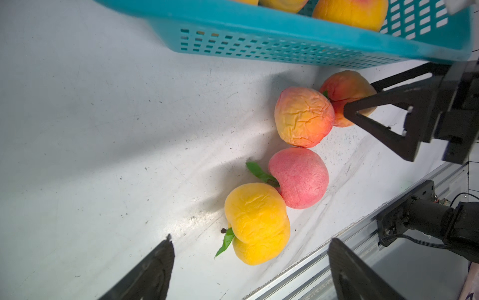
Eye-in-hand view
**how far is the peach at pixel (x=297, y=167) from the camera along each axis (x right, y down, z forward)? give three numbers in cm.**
(5.6, 1.7, 18.2)

